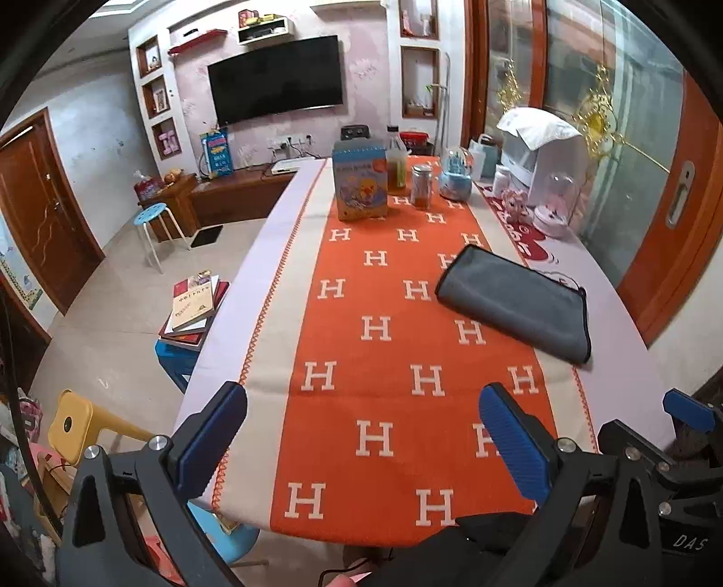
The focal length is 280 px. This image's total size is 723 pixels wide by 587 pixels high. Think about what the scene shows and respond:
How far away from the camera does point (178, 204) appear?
6.232ft

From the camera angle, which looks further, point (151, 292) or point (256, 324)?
point (151, 292)

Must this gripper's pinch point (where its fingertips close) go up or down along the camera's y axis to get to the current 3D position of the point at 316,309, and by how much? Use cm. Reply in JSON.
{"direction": "up", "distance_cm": 3.0}

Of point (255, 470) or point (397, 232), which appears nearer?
point (255, 470)

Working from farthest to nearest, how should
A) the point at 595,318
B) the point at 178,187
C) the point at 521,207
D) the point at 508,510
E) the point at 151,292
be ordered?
the point at 178,187 → the point at 151,292 → the point at 521,207 → the point at 595,318 → the point at 508,510

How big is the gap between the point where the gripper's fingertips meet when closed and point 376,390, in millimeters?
244

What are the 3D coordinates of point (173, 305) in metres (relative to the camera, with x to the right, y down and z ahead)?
(-0.599, -0.005, 0.750)

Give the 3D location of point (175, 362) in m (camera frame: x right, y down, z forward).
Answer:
(-0.598, 0.181, 0.744)

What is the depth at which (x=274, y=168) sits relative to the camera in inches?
78.36

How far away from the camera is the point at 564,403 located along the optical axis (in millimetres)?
313

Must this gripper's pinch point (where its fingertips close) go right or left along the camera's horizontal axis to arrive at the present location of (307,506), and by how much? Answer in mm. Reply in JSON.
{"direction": "left", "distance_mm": 61}

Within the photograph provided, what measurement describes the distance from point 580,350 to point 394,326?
0.319 metres

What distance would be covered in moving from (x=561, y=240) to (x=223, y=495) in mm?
890

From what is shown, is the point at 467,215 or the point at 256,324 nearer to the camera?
the point at 256,324

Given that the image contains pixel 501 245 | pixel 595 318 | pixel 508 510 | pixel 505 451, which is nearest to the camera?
pixel 505 451

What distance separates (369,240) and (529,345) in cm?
38.5

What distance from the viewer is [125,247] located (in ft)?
7.276

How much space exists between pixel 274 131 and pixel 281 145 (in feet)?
0.491

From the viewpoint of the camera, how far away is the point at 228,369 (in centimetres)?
39.0

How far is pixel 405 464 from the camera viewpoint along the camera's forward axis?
0.289 metres

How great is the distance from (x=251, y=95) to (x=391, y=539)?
2606 mm

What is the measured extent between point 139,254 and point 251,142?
153.4 centimetres

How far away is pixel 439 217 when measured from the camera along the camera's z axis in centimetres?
65.2

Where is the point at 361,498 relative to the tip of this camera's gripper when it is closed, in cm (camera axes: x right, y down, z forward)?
(0.1, 18.5, 13.3)

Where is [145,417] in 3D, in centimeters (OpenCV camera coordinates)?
(-112.7, 58.3, 105.0)

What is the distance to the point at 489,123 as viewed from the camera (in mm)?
1260

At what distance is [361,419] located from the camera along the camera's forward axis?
33.3 cm
